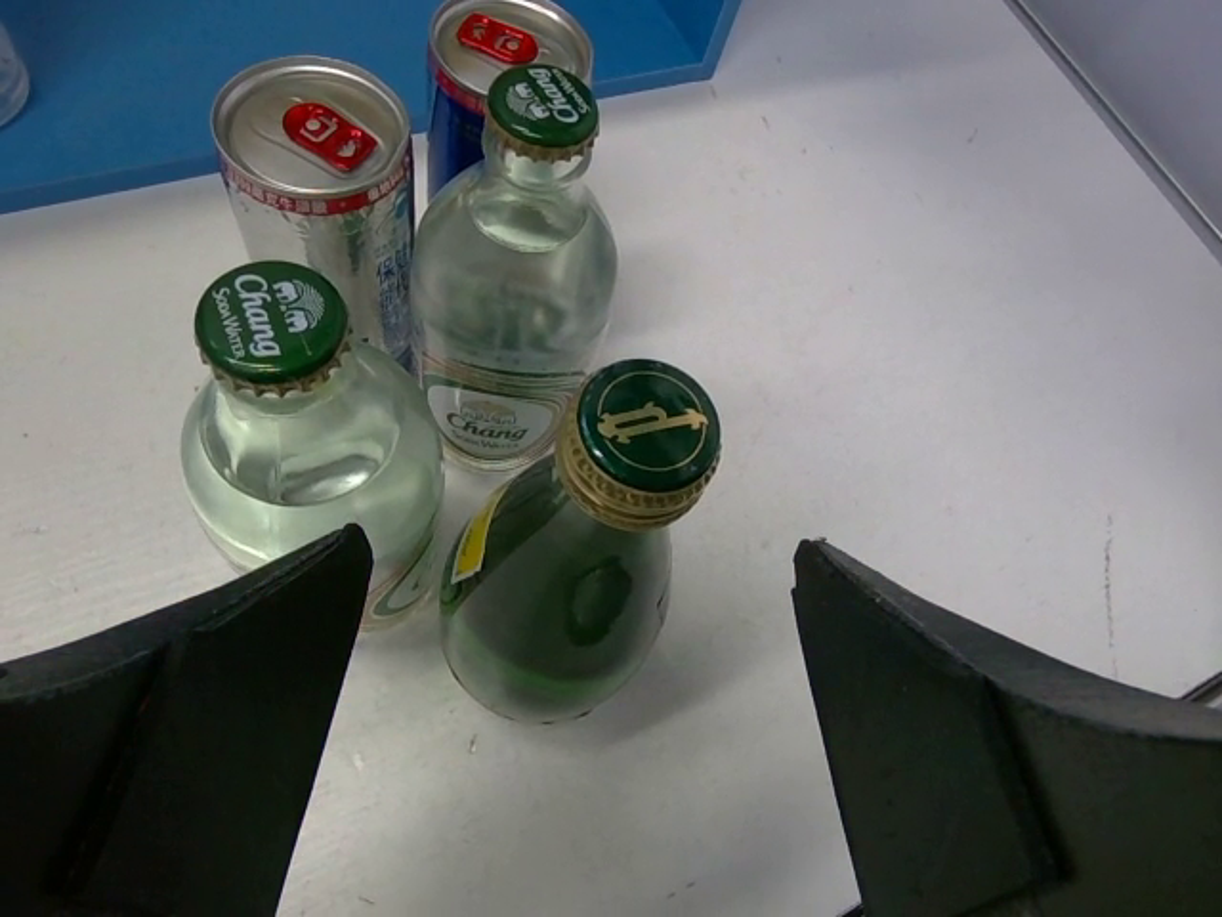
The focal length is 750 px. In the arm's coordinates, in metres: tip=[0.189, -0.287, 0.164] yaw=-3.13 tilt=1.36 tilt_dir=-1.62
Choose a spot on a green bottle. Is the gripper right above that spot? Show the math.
Green bottle: pixel (575, 575)
Going straight down, the gripper lands at: (578, 552)
Gap right in the picture ≈ 0.004 m
Gap up in the picture ≈ 0.002 m
Picture right, in the arm's axes = (cos(yaw), sin(yaw)) = (cos(-3.13), sin(-3.13)) = (-1.000, -0.012)
Picture up, in the arm's axes = (-sin(yaw), cos(yaw)) = (0.012, -1.000)
Move = gap right × picture right + gap up × picture up = 0.004 × (-1.000, -0.012) + 0.002 × (0.012, -1.000) = (-0.004, -0.002) m
New position = tip + move = (0.189, -0.287) + (-0.004, -0.002) = (0.185, -0.289) m
Distance to move = √((-0.004)² + (-0.002)²) = 0.004 m
Lined up (within 0.02 m)? 0.004 < 0.02, so yes
